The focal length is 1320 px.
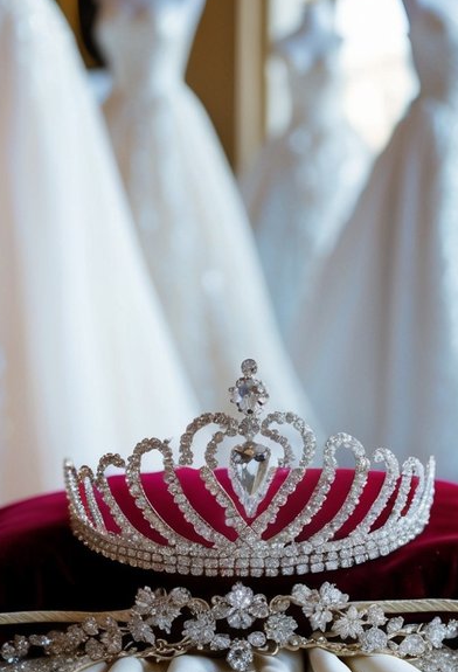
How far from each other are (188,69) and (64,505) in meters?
8.84

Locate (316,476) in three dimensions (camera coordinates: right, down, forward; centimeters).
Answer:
(9, 15, 140)

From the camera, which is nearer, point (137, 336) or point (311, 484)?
point (311, 484)

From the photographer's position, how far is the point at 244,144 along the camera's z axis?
32.2 ft

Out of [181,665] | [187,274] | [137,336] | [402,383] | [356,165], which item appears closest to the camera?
[181,665]

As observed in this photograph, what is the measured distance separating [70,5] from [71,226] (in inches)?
317

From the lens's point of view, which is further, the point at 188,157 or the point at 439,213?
the point at 188,157

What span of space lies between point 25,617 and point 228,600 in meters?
0.20

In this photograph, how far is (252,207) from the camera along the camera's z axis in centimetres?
642

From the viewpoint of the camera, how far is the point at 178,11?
480cm

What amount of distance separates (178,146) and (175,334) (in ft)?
2.56

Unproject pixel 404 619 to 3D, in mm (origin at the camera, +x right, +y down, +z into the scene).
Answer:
(169, 272, 1247)

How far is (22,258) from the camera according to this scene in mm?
2916

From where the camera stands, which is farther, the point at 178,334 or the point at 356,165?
the point at 356,165

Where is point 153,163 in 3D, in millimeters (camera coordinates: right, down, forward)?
(-267, -610, 4752)

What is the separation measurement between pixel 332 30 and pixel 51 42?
322 cm

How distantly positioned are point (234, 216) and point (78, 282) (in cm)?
168

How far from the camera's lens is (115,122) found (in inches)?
194

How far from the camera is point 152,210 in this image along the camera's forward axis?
466 cm

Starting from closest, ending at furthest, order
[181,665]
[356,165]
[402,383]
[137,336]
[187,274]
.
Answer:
[181,665], [137,336], [402,383], [187,274], [356,165]

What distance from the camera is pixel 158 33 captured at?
4.81 meters

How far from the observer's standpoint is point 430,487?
1.31 m

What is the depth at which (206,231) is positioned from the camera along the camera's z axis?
4.51m
